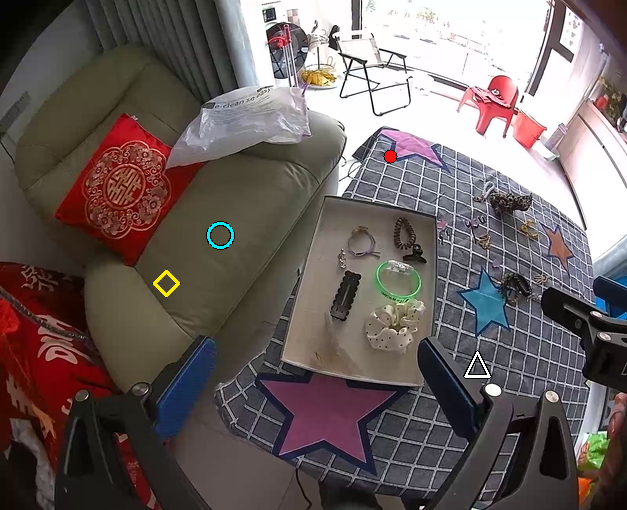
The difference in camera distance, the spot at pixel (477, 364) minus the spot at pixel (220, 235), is -10 inches.
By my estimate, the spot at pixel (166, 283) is 21 inches from the camera.
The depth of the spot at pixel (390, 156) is 20 inches.
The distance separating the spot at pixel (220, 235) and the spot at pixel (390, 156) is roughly 18 inches.
